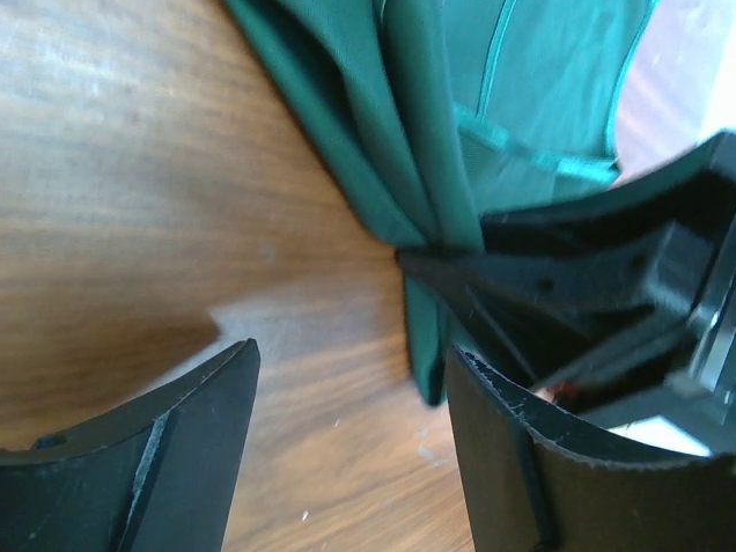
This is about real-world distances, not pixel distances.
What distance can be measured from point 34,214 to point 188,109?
0.049 metres

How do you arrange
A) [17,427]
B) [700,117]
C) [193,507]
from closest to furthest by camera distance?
[193,507], [17,427], [700,117]

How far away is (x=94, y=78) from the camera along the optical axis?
0.375 feet

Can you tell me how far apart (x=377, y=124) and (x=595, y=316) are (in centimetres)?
9.6

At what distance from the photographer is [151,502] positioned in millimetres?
77

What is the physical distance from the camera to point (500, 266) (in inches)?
6.35

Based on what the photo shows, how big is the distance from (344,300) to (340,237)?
1.11 inches

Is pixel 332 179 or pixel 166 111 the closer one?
pixel 166 111

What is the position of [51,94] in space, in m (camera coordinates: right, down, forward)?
(-0.076, -0.044, 0.109)

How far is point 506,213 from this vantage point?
0.613ft

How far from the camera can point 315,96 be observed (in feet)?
0.494

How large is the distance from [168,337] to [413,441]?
0.169 metres

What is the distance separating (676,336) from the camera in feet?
0.347

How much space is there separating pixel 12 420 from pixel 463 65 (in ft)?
0.703

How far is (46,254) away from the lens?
0.116 m

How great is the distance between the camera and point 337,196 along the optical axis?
17.9cm

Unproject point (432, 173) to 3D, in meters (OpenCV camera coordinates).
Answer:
(0.025, -0.040, 0.175)

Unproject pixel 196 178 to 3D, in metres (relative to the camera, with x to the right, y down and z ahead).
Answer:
(-0.052, -0.030, 0.138)

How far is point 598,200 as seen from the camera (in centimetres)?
15.4

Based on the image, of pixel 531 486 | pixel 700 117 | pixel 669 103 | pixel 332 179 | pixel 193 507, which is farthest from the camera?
pixel 700 117

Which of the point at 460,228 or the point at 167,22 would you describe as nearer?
the point at 167,22

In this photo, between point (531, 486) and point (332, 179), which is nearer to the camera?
point (531, 486)

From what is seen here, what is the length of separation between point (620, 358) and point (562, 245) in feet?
0.176
